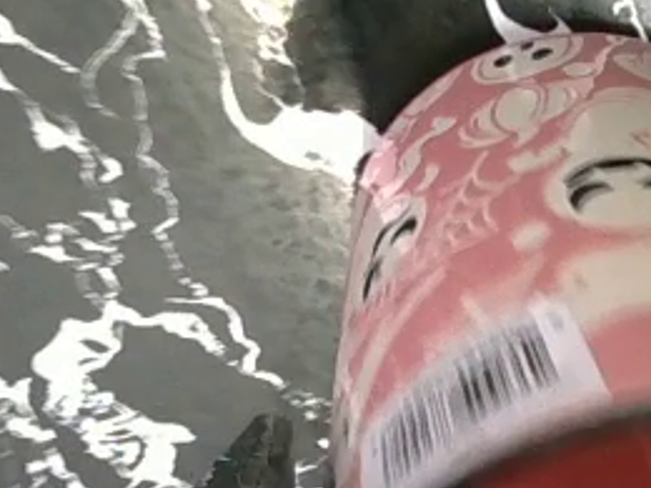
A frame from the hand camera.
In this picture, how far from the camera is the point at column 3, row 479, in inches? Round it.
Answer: Roughly 10 inches.
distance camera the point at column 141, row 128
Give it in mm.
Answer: Roughly 204 millimetres.
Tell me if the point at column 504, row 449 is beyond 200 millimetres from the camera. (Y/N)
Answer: N.
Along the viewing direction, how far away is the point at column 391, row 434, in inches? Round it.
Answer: Roughly 4 inches.
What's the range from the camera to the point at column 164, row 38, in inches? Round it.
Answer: Roughly 8 inches.
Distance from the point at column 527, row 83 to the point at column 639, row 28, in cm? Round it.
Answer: Roughly 4 centimetres.
